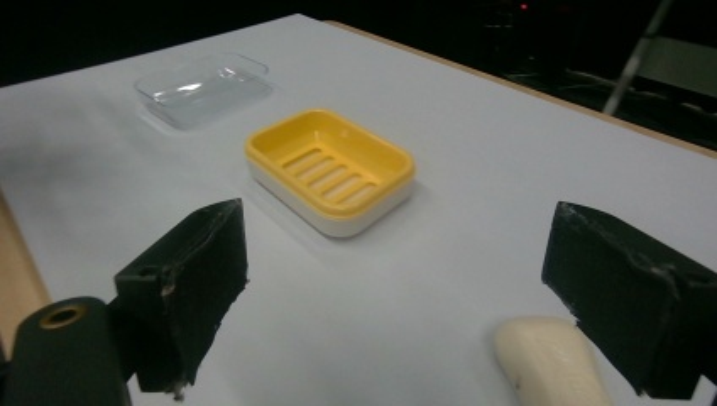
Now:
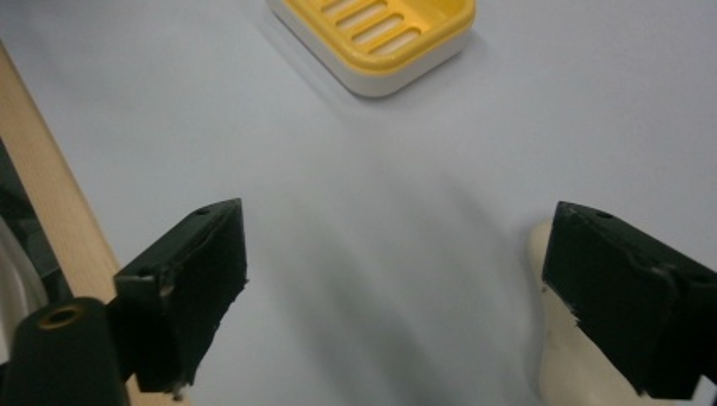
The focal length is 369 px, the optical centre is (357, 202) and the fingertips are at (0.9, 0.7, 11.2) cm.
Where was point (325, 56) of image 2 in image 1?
[301, 209]
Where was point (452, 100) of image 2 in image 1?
[409, 234]
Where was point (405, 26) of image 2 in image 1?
[363, 182]
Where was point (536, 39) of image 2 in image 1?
[467, 183]
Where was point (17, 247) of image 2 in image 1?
out of view
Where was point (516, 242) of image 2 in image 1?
[482, 344]
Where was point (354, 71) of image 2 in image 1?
[326, 217]
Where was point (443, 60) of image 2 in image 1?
[397, 203]
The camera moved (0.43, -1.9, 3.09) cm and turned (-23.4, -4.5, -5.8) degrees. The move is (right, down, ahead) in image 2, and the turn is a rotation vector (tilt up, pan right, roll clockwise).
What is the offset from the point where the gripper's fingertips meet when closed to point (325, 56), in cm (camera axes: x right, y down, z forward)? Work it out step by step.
Same point in image 1: (301, 209)
Lens distortion: small
Corrected for the turn = (301, 209) rotated by (23.4, 4.5, 5.8) degrees = (335, 47)
Parallax in x = 335 − 325 = 10 px
Pixels from centre = 335 − 357 = -22 px
Depth = (focal length × move right − pixels from centre × move ahead) / parallax = (369 × 0.43 − (-22) × 3.09) / 10 = (158.67 − (-67.98)) / 10 = 226.65 / 10 = 22.7 cm
Right of the camera = (x − centre x) × depth / focal length = (325 − 357) × 22.7 / 369 = -2.0 cm
Down from the camera = (y − centre y) × depth / focal length = (56 − 202) × 22.7 / 369 = -9.0 cm
From the fingertips = (right, down, depth) − fingertips = (-2.0, -9.0, 22.7) − (0.9, 0.7, 11.2) = (-2.9, -9.7, 11.5) cm
Between the fingers? no
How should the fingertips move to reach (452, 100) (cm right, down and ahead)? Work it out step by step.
Same point in image 1: (409, 234)
Lens distortion: small
Corrected for the turn = (409, 234) rotated by (23.4, 4.5, 5.8) degrees = (447, 86)
Parallax in y = 86 − 100 = -14 px
Pixels from centre = 86 − 202 = -116 px
Depth = (focal length × move down − pixels from centre × move ahead) / parallax = (369 × (-1.9) − (-116) × 3.09) / (-14) = (-701.1 − (-358.44)) / (-14) = -342.66 / (-14) = 24.5 cm
Right of the camera = (x − centre x) × depth / focal length = (452 − 357) × 24.5 / 369 = 6.3 cm
Down from the camera = (y − centre y) × depth / focal length = (100 − 202) × 24.5 / 369 = -6.8 cm
From the fingertips = (right, down, depth) − fingertips = (6.3, -6.8, 24.5) − (0.9, 0.7, 11.2) = (5.4, -7.5, 13.3) cm
Between the fingers? no
